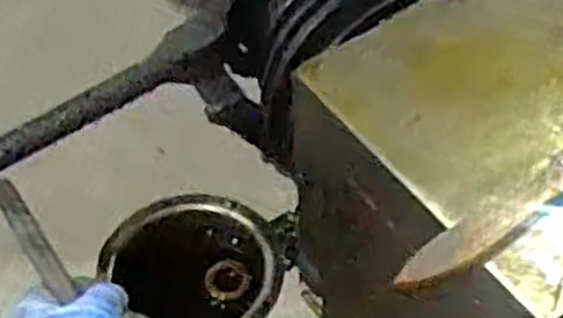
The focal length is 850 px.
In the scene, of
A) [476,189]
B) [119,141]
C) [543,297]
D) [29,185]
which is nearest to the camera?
[543,297]

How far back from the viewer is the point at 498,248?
333 mm

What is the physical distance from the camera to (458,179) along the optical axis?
384 millimetres

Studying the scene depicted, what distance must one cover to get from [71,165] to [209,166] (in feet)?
1.175

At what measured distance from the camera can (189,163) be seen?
194.9cm

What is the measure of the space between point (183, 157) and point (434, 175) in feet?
5.165

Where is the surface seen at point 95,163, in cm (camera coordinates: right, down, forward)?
(-38.6, 0.9, 177.9)

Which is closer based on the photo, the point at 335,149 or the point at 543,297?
the point at 543,297

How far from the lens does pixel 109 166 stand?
1.812 m

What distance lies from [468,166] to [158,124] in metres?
1.516

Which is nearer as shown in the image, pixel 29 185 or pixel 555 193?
pixel 555 193

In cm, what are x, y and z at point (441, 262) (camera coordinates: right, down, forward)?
(6.2, 4.0, 32.4)

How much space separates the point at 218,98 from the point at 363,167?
0.577 feet

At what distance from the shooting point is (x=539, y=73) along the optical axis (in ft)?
1.305

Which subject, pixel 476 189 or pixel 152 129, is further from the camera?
pixel 152 129

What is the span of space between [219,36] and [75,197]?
4.229 ft

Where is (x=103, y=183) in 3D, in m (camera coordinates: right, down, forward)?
(-0.378, 0.053, 1.823)

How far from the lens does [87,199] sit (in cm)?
179.6

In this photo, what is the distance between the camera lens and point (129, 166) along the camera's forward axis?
1.854m

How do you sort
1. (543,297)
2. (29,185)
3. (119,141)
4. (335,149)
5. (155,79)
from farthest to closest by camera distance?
(119,141) > (29,185) > (155,79) > (335,149) > (543,297)

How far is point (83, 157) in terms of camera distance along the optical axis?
1.746 meters

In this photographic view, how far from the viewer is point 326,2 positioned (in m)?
0.476

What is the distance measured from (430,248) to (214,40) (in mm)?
266
